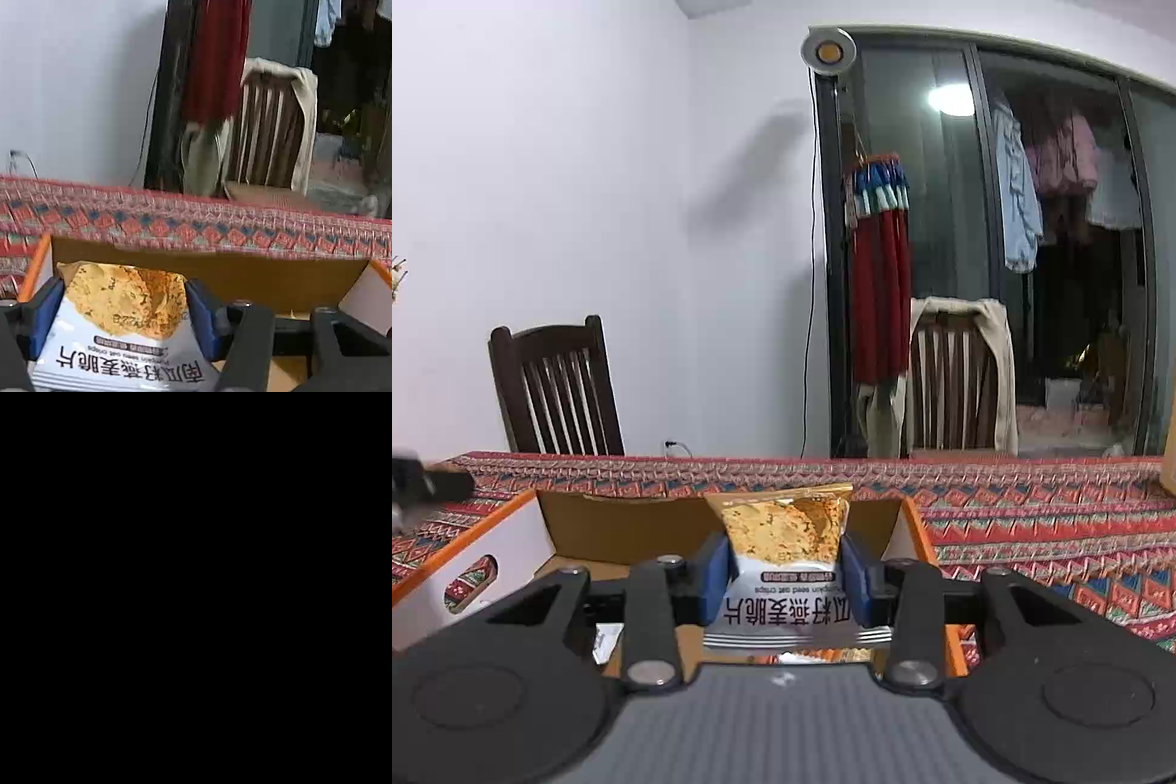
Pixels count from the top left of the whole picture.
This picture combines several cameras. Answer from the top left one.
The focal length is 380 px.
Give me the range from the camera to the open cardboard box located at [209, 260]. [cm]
Looks like 34.2 cm.

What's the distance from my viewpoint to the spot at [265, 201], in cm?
Close to 151.5 cm.

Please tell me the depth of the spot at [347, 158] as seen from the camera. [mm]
Roughly 3809 mm.

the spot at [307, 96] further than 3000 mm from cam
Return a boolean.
False

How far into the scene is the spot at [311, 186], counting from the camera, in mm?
Roughly 3289 mm from the viewpoint.

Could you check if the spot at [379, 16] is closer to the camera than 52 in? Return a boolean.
False

